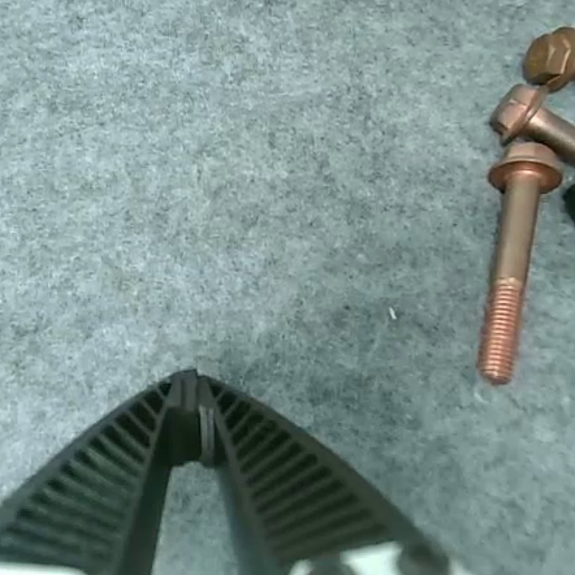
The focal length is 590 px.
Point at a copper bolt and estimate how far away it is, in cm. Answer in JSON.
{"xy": [528, 171], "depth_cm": 18.1}
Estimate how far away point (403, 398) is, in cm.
16.8
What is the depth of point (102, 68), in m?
0.208
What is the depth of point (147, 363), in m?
0.170
